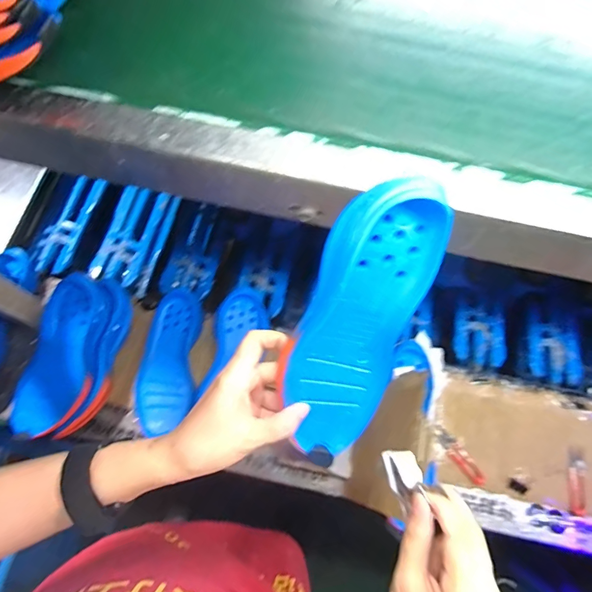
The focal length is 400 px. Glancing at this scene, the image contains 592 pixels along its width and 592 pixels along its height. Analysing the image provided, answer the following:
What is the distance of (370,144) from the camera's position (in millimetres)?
363

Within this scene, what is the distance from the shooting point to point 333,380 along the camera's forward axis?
13.20 inches

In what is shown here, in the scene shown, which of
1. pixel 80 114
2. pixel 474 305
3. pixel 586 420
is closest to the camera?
pixel 80 114

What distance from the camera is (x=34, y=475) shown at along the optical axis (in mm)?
297

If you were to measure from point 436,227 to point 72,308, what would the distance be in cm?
52.3

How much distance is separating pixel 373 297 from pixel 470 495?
0.487 meters

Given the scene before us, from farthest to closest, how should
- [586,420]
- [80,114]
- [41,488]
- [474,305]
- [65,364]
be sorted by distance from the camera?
1. [474,305]
2. [586,420]
3. [65,364]
4. [80,114]
5. [41,488]

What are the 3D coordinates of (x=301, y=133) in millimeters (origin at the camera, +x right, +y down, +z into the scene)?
(5, -149, 363)

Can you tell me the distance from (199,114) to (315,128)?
0.109 meters

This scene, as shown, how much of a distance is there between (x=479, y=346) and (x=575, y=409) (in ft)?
0.567

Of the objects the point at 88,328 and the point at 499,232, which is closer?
the point at 499,232

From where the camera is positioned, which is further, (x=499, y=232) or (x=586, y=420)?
(x=586, y=420)

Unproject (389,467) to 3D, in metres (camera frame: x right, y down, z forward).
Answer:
(0.081, 0.147, 0.340)

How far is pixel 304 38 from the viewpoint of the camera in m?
0.414

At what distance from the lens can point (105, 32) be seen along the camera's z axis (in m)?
0.411

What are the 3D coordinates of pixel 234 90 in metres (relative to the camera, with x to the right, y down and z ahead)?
(-0.059, -0.199, 0.383)

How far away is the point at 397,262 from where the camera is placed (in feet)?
0.972

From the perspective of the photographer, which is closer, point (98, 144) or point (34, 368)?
point (98, 144)

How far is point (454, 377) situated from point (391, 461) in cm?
38.4

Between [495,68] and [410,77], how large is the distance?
0.095 meters

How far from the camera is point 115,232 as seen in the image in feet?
2.641

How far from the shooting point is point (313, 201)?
37.8cm

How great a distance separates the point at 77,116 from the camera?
1.179 feet
